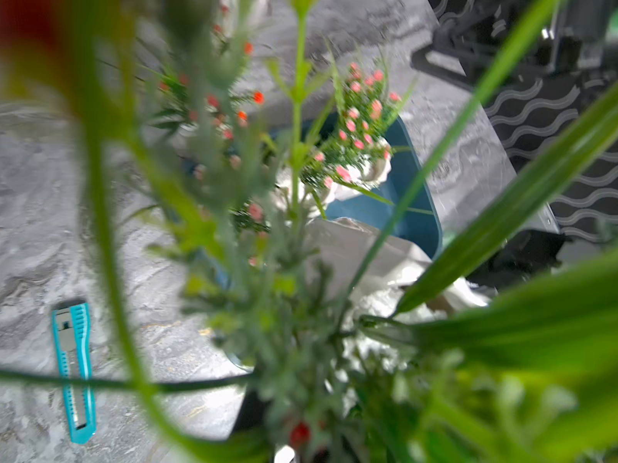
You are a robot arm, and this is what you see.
foreground pick, the surface at (x=280, y=430) vs the surface at (x=332, y=180): the surface at (x=280, y=430)
farther object (the surface at (x=470, y=168) | the surface at (x=111, y=292)): the surface at (x=470, y=168)
estimated depth of the surface at (x=390, y=204): 45.9 cm
camera depth of the surface at (x=3, y=246): 26.2 cm
